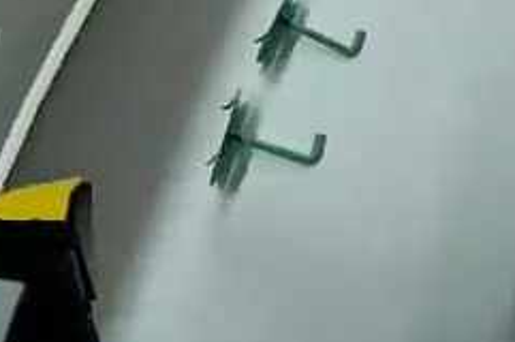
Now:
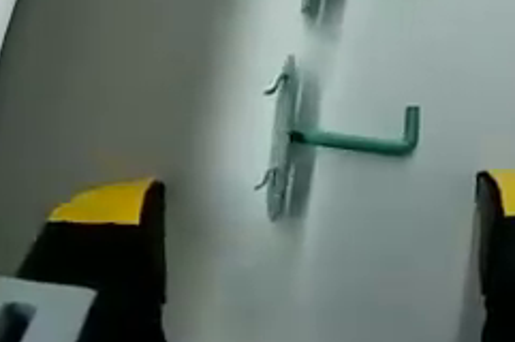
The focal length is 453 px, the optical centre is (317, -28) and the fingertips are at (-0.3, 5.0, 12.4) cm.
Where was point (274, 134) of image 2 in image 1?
[224, 135]
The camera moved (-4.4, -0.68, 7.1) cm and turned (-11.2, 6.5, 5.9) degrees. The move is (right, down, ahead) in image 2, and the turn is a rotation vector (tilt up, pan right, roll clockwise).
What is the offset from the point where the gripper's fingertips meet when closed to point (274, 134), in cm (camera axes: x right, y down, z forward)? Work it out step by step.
In image 1: (224, 135)
Lens distortion: noticeable, but triangulation still works here
Corrected for the turn = (224, 135) rotated by (11.2, -6.5, -5.9) degrees = (188, 54)
Parallax in x = 188 − 274 = -86 px
Pixels from centre = 188 − 317 = -129 px
Depth = (focal length × move right − pixels from centre × move ahead) / parallax = (453 × (-4.4) − (-129) × 7.1) / (-86) = (-1993.2 − (-915.9)) / (-86) = -1077.3 / (-86) = 12.5 cm
Right of the camera ≈ -1.2 cm
Down from the camera ≈ 4.6 cm
Offset = (right, down, depth) − fingertips = (-1.2, 4.6, 12.5) − (-0.3, 5.0, 12.4) = (-0.9, -0.4, 0.1) cm
Between the fingers? yes
